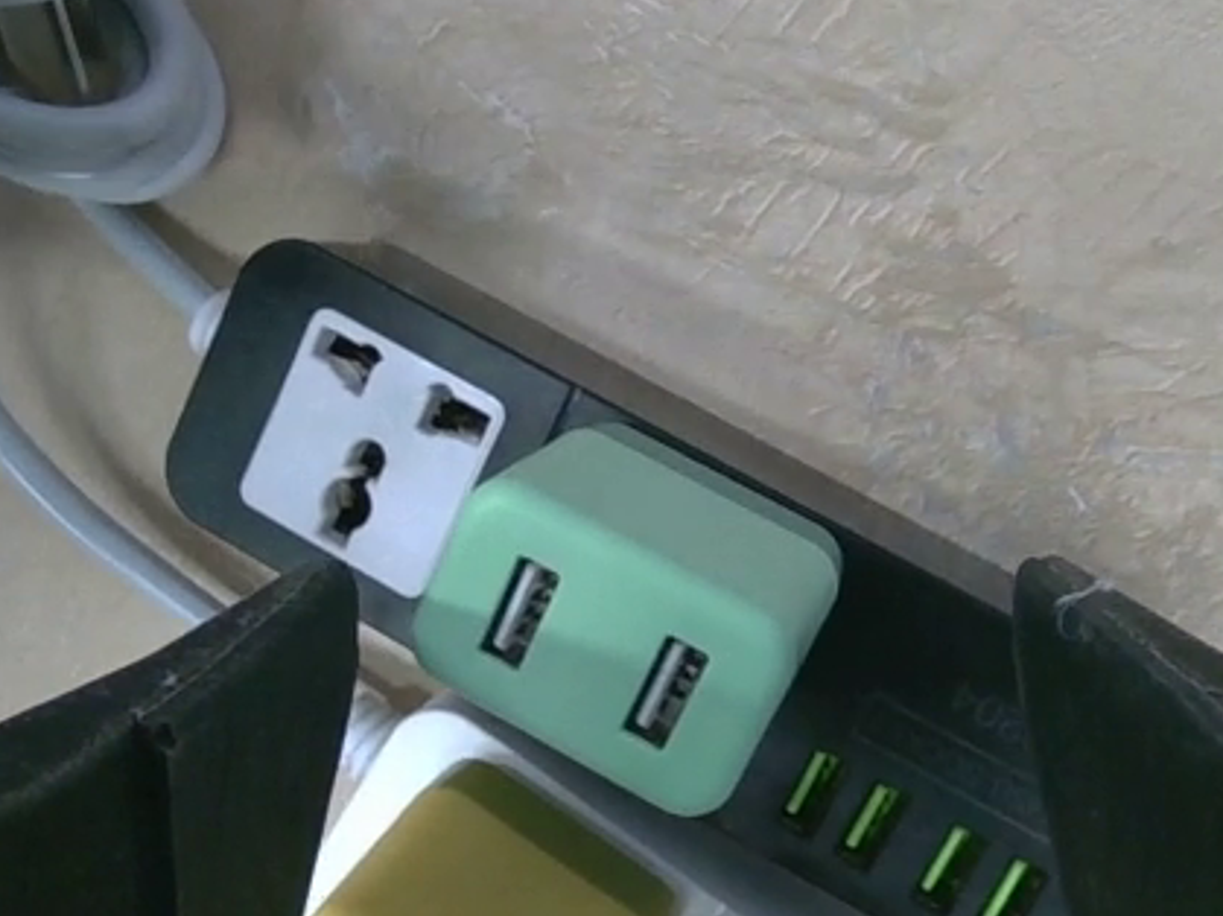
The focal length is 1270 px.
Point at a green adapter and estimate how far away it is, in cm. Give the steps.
Pixel: (634, 584)
Opposite edges: (462, 516), (783, 690)
Size in the image = √((783 − 462)² + (690 − 516)²) = 365 px
Real size ≈ 3.9 cm
Distance from the camera = focal length × real size ÷ size in the image = 1270 × 3.9 ÷ 365 = 13.6 cm
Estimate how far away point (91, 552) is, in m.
0.22
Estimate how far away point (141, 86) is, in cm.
19.5
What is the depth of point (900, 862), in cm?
17.9
